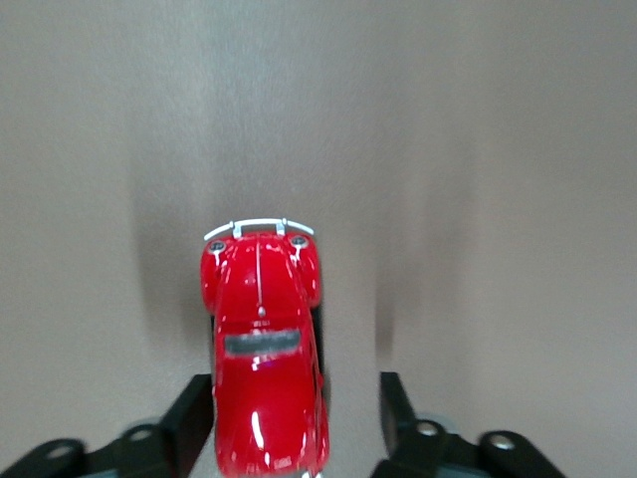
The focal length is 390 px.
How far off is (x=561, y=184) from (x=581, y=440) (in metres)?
0.122

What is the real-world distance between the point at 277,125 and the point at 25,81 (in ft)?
0.325

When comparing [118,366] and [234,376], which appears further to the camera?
[118,366]

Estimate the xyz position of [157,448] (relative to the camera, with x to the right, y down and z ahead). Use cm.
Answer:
(-4.5, 5.6, 10.4)

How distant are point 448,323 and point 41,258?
0.174 metres

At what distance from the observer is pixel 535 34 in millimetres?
168

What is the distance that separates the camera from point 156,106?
154 millimetres

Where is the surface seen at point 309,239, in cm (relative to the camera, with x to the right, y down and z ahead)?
(-0.5, -0.2, 15.8)

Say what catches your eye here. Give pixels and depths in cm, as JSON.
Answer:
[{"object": "toy", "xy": [261, 340], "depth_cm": 13.2}]

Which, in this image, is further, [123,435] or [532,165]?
[532,165]

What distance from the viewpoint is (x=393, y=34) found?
16.2 centimetres

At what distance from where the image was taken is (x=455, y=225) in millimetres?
170

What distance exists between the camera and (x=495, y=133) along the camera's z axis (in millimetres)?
169

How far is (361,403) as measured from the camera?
6.75 inches

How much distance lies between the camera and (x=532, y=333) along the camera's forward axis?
177 millimetres

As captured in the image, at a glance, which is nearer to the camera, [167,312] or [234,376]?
[234,376]

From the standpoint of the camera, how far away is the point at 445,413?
0.576ft

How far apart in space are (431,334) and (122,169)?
5.84 inches
